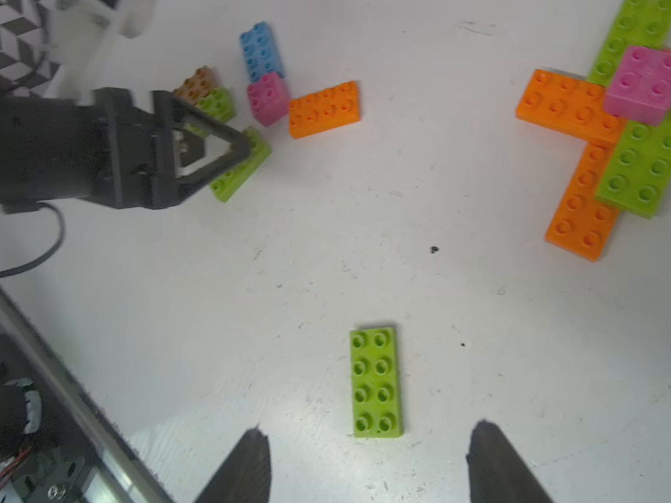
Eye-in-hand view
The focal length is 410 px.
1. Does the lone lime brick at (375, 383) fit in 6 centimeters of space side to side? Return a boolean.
true
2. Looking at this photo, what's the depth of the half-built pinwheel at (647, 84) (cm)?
23.2
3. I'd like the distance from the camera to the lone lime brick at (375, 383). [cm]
26.2
